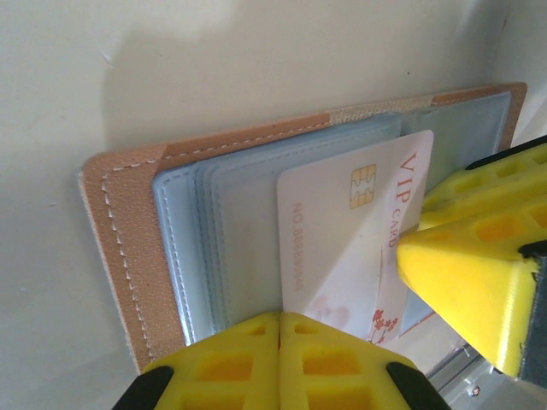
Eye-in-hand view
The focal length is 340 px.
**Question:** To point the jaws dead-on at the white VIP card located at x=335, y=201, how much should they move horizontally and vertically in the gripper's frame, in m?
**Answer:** Right: 0.015 meters, then up: 0.034 meters

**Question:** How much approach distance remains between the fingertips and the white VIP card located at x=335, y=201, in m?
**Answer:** 0.012 meters

